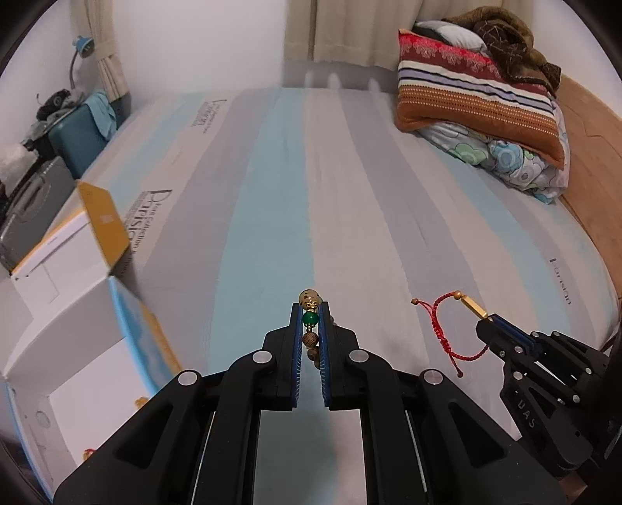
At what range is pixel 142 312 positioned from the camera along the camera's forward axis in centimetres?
25.4

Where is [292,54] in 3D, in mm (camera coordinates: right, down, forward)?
(-67, -810, 708)

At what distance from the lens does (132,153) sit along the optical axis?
23.78 inches

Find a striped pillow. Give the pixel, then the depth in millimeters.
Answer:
(474, 101), 510 millimeters

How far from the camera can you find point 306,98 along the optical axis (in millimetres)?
824

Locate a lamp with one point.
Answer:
(80, 51)

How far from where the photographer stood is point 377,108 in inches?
31.82

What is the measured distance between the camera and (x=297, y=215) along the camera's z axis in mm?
446

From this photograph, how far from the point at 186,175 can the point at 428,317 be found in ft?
2.006

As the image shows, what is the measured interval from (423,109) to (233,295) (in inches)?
31.06

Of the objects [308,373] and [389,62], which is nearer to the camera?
[308,373]

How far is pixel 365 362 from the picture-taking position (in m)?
0.072

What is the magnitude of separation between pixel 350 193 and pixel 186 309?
39.1cm

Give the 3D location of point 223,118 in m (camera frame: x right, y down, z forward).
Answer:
(-0.309, -0.498, 0.724)

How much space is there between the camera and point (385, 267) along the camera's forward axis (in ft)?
1.238

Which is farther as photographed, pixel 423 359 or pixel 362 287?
pixel 362 287

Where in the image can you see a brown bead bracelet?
(310,319)

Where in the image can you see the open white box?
[74,338]

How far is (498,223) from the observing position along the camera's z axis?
0.476 meters

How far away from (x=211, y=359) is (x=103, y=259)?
188 millimetres

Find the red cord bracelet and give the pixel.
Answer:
[440,331]

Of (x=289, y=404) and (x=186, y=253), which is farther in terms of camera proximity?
(x=186, y=253)

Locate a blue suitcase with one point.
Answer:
(82, 136)
